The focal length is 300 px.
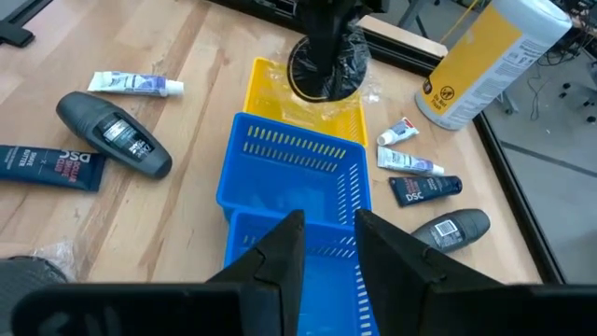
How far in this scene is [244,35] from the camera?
1.656 ft

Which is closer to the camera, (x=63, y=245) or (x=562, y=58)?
(x=63, y=245)

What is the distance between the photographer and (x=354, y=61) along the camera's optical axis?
31.2cm

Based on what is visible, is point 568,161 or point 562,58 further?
point 562,58

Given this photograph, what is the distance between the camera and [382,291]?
8.0 centimetres

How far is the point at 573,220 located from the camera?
2.048 m

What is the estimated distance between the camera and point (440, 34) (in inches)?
125.41

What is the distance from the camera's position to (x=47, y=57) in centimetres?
34.8

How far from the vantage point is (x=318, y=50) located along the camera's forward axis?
12.14 inches

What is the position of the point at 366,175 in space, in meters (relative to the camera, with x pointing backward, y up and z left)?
(-0.329, -0.006, -0.072)

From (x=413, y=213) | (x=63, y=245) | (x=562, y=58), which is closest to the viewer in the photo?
(x=63, y=245)

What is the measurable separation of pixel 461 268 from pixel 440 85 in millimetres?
524

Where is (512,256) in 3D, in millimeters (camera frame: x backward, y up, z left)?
(-420, -121, -299)

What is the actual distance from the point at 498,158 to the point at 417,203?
0.232 metres

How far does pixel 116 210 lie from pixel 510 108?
3.247 meters

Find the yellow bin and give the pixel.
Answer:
(307, 106)

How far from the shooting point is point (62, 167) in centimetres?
27.1

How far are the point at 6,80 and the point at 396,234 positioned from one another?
42.2cm
